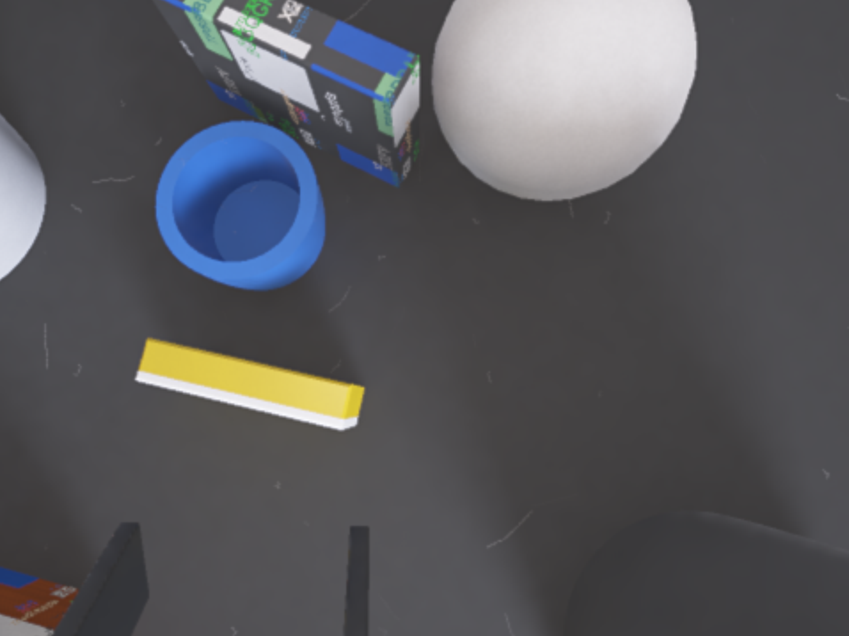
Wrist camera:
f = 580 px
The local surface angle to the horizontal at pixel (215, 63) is 90 deg.
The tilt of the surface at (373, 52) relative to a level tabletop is 0 deg.
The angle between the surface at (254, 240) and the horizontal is 0 deg.
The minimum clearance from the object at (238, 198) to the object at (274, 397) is 0.02m.
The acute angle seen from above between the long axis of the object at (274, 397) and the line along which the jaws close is 12 deg.
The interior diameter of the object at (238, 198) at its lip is 0.04m.
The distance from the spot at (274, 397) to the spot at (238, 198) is 0.08m.
